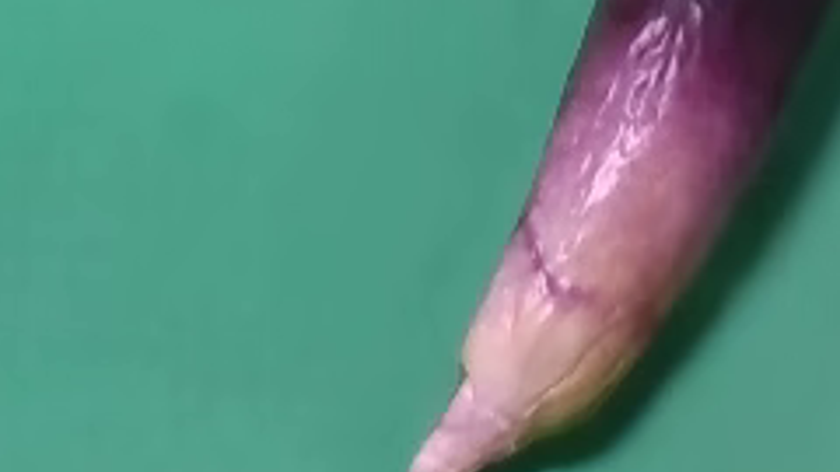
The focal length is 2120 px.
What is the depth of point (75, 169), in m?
0.38
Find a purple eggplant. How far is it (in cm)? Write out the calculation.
Position in the image: (677, 85)
Endpoints: (567, 88), (758, 167)
Size in pixels = √((758 - 567)² + (167 - 88)²) = 207 px
Actual size ≈ 3.4 cm
Distance from the camera = focal length × actual size / size in pixels = 2120 × 3.4 / 207 = 34.8 cm
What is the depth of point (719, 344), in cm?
36.9
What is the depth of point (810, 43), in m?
0.37
